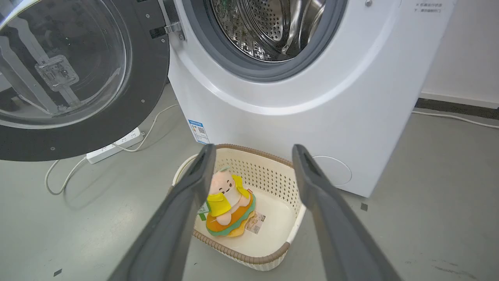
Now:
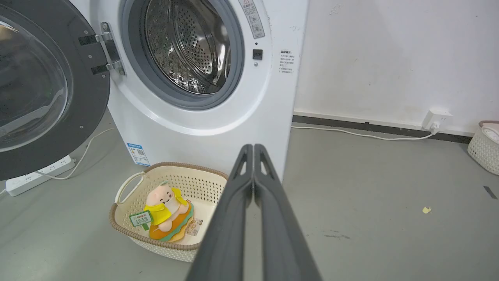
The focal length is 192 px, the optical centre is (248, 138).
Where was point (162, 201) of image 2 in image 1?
[221, 191]
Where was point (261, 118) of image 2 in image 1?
[363, 92]
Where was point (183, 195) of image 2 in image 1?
[244, 182]
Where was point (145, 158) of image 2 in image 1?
[206, 137]
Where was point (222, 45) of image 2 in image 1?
[298, 1]
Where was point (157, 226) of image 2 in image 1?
[215, 218]
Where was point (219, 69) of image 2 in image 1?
[290, 36]
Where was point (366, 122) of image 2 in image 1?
[497, 108]
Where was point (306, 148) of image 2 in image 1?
[402, 138]
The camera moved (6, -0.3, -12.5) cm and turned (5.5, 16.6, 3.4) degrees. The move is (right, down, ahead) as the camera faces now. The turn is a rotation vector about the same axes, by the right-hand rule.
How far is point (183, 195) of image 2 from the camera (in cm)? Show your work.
Match in image 1: (244, 182)
Lens distortion: small
With the camera's turn undone = (244, 182) rotated by (-5.5, -16.6, -3.4) degrees = (189, 207)
Disparity in y = 207 − 195 = 12 px
Pixels from centre = 207 − 138 = 69 px
Depth = (focal length × move down − pixels from centre × move ahead) ÷ disparity = (192 × (-0.3) − 69 × (-12.5)) ÷ 12 = (-57.6 − (-862.5)) ÷ 12 = 804.9 ÷ 12 = 67.1 cm
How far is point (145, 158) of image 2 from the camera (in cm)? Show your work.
Match in image 1: (206, 137)
Lens distortion: small
With the camera's turn undone = (206, 137) rotated by (-5.5, -16.6, -3.4) degrees = (142, 161)
Disparity in x = 142 − 145 = -3 px, too small to triangulate
Depth ≈ 74.8 cm
